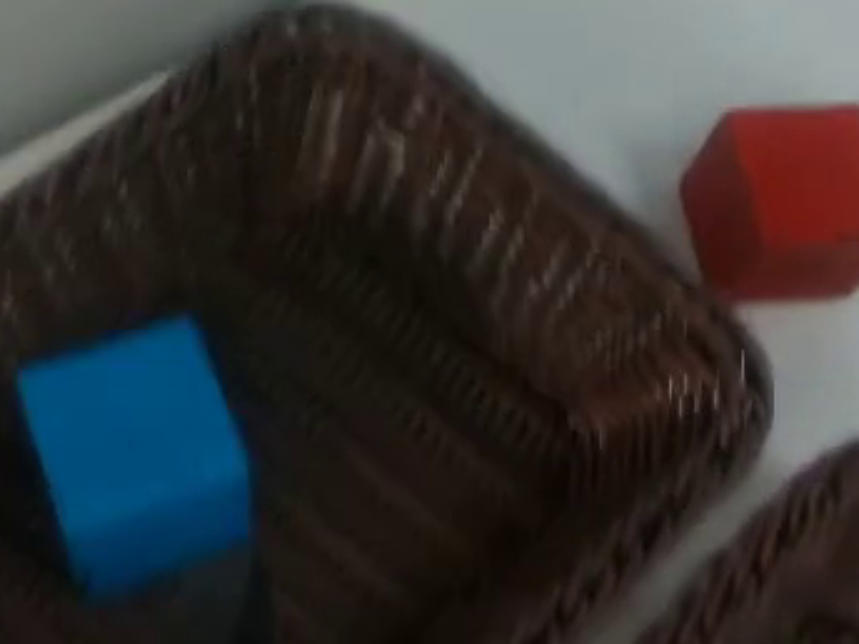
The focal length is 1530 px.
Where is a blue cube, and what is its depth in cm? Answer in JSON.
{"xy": [126, 415], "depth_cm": 39.1}
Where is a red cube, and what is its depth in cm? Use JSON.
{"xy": [792, 203], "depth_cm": 47.2}
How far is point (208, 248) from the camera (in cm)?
47.5
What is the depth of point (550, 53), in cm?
54.9
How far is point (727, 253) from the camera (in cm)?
49.2
